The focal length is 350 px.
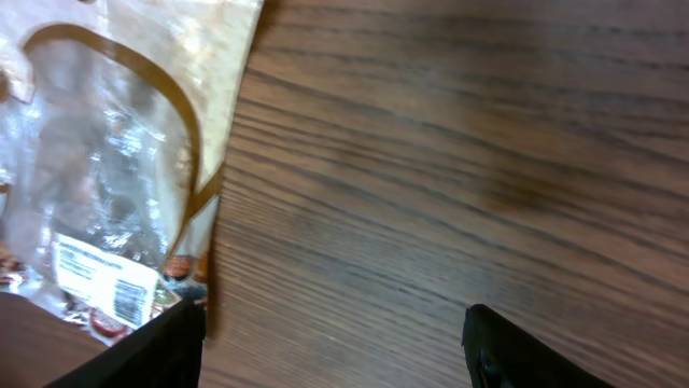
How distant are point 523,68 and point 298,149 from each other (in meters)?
0.080

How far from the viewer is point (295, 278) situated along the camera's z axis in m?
0.158

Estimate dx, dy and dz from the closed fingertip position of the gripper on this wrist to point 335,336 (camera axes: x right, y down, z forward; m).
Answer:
(-0.003, 0.032, 0.068)

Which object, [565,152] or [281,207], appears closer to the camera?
[565,152]

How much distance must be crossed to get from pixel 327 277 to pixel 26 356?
301mm

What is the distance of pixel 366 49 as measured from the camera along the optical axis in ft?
0.374

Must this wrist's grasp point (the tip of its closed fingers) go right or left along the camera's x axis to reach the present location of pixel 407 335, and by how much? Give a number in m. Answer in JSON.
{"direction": "right", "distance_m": 0.028}

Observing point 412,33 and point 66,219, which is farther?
point 66,219

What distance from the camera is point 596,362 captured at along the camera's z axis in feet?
0.409

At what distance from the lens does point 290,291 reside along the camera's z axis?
0.162m

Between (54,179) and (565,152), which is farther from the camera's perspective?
(54,179)

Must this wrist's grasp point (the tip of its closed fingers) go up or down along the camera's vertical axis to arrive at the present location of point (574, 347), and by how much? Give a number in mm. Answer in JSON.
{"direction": "down", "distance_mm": 21}

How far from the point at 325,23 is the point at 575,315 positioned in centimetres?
13.2

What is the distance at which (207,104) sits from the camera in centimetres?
13.8

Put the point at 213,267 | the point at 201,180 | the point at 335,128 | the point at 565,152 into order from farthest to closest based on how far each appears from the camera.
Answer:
the point at 213,267 → the point at 201,180 → the point at 335,128 → the point at 565,152

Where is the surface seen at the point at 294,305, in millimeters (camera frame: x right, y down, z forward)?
(-22, 53, 164)

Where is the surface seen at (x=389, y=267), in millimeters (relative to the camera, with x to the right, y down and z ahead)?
(19, 30, 140)

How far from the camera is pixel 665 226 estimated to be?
0.338 ft

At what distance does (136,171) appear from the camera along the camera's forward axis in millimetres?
147

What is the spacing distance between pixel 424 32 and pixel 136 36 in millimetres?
108

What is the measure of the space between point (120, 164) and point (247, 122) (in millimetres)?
60

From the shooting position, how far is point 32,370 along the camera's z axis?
290 mm

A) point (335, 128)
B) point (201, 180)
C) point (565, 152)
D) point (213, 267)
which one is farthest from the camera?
point (213, 267)

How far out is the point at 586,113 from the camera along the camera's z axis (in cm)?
10.0

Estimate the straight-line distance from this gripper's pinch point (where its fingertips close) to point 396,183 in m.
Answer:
0.054

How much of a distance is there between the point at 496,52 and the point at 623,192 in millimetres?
57

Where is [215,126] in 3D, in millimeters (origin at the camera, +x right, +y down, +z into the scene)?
(-51, -27, 142)
